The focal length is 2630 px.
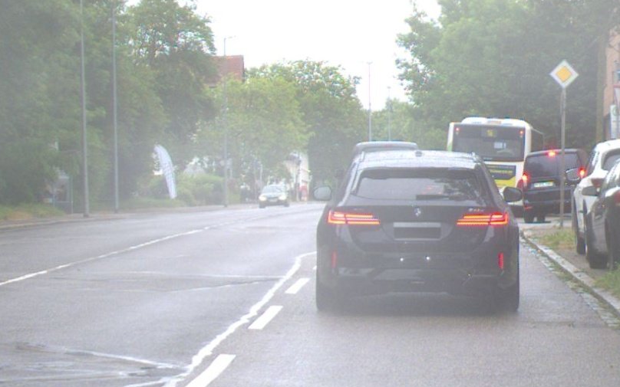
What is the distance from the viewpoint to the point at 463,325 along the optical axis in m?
23.3

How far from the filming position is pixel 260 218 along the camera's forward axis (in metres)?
23.4

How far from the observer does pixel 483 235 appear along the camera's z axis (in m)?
23.3

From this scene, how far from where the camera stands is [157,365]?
1867 centimetres

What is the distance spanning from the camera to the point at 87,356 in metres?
19.3

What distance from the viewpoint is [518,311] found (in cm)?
2357

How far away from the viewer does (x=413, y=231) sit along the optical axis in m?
23.2

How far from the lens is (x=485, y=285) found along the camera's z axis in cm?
2328
